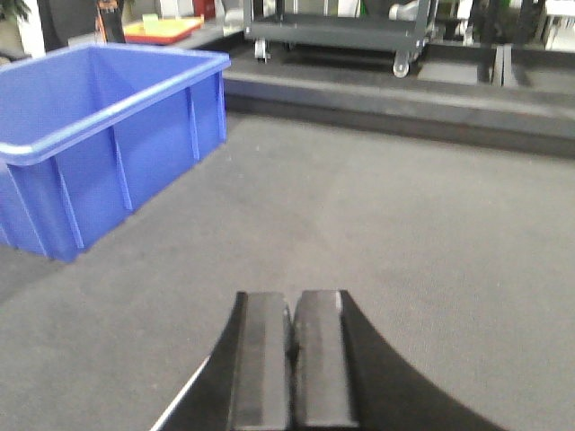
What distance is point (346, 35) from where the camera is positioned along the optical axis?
1579mm

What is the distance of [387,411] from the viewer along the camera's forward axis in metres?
0.068

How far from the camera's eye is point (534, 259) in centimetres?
58.5

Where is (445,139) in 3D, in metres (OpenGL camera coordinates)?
(0.317, 0.122, -0.897)

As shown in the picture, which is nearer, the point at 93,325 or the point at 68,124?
the point at 93,325

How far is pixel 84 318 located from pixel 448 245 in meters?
0.473

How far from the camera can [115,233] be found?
650 millimetres

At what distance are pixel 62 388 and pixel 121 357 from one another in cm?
5.8

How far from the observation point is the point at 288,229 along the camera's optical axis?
2.161 feet

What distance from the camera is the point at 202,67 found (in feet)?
2.515

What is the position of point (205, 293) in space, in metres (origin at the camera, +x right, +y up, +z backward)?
(-0.101, -0.114, -0.544)

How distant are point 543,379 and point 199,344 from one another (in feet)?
1.131

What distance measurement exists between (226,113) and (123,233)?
48.3 cm

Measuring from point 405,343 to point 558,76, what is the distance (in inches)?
56.01

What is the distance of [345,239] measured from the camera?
2.082 ft

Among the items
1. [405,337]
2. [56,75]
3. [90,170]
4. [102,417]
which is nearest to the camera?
[102,417]

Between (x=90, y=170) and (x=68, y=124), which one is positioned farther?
(x=68, y=124)

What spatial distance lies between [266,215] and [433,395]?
0.618 meters

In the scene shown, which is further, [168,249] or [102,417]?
[168,249]

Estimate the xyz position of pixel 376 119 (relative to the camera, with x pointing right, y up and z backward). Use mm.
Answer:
(188, 170, -937)

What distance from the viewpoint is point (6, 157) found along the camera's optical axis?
1.634 feet

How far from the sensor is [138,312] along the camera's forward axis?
0.518 m

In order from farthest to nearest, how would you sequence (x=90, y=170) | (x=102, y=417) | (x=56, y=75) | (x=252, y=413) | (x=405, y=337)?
(x=56, y=75), (x=90, y=170), (x=405, y=337), (x=102, y=417), (x=252, y=413)
